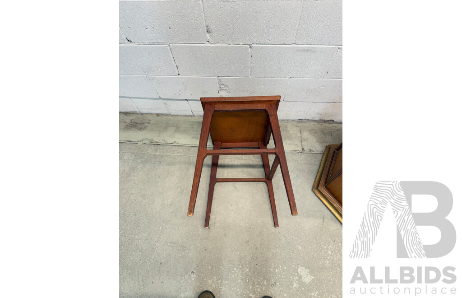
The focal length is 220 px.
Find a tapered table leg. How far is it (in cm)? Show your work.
Location: (200, 157)
Edge pixels: (189, 216), (210, 104)
Span in the image = √((210 - 189)² + (216 - 104)²) = 114 px
Actual span ≈ 40.3 cm
Distance = focal length × actual span / span in the image = 220 × 40.3 / 114 = 77.8 cm
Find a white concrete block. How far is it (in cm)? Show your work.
Location: (291, 61)
Edge pixels: (251, 62), (331, 60)
Span in the image = √((331 - 251)² + (62 - 60)²) = 80 px
Actual span ≈ 38.2 cm
Distance = focal length × actual span / span in the image = 220 × 38.2 / 80 = 105.0 cm
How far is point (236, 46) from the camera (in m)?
1.001
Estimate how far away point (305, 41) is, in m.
0.964
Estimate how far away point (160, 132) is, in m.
1.416
